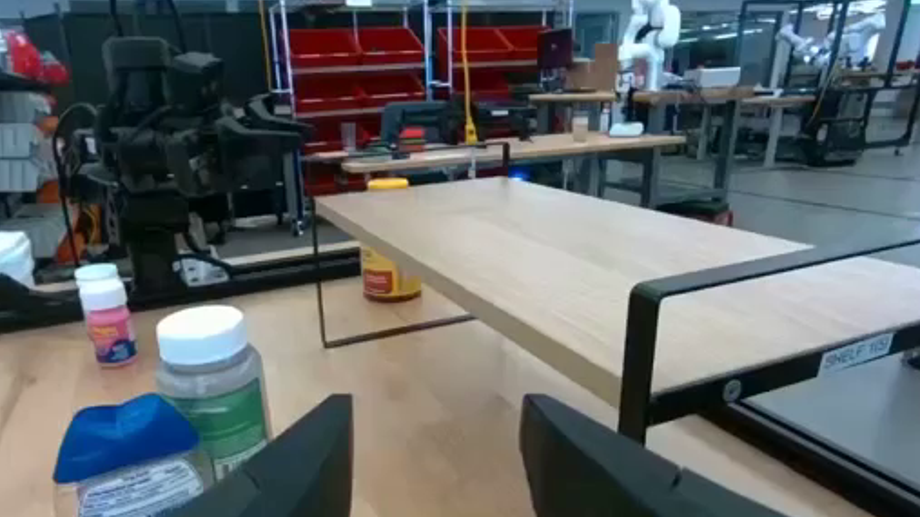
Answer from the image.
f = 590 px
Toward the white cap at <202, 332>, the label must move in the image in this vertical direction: up.
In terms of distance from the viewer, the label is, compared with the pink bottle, closer.
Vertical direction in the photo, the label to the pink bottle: up.
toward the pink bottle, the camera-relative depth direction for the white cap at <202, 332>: farther
